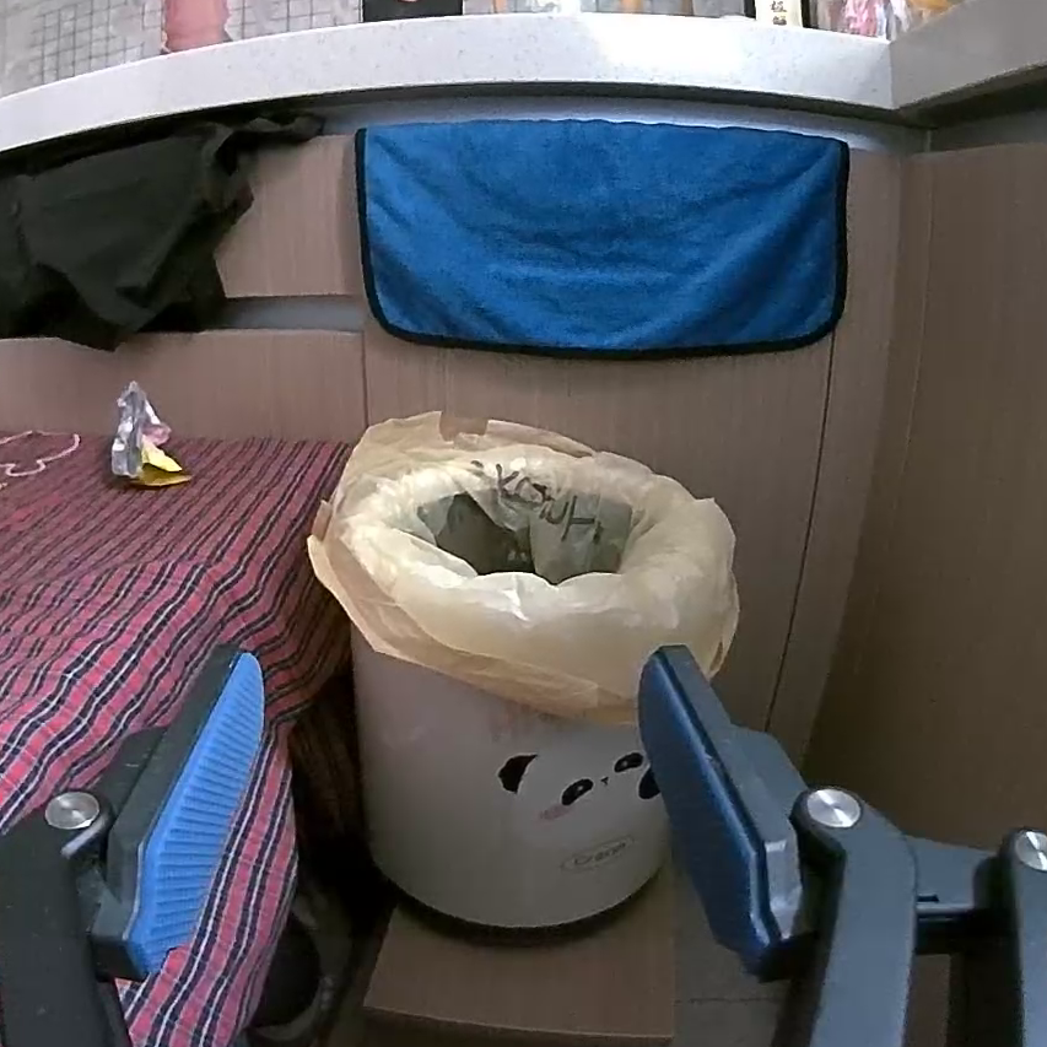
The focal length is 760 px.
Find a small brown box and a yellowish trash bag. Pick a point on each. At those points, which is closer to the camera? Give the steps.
Small brown box: at (485, 1030), depth ≈ 39.7 cm
Yellowish trash bag: at (587, 543), depth ≈ 53.7 cm
Depths: 39.7 < 53.7
Closer: small brown box
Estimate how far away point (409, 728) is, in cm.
40.9
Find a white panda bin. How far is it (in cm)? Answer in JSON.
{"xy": [498, 719], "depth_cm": 38.3}
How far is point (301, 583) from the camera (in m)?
0.476
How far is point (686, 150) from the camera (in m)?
0.489
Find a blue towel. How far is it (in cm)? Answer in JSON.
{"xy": [566, 238], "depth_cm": 52.3}
